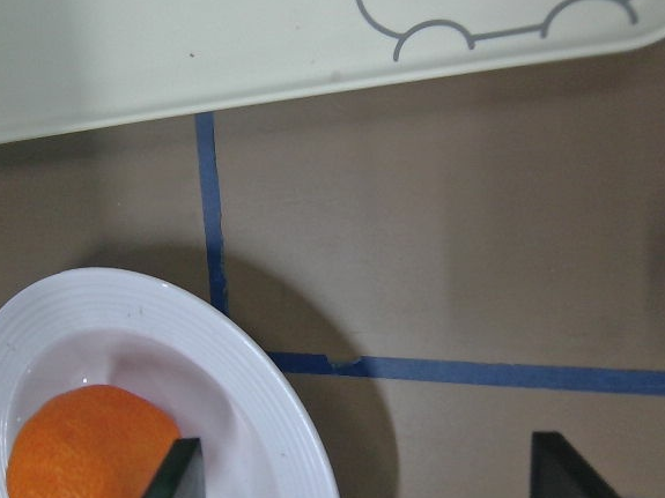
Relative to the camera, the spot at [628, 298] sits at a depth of 20 centimetres.
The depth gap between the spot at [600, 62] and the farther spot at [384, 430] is 5 centimetres.
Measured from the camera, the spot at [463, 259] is 22 centimetres away.
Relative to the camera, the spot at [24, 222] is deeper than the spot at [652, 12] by 11 centimetres.
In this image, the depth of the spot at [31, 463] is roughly 23 centimetres.
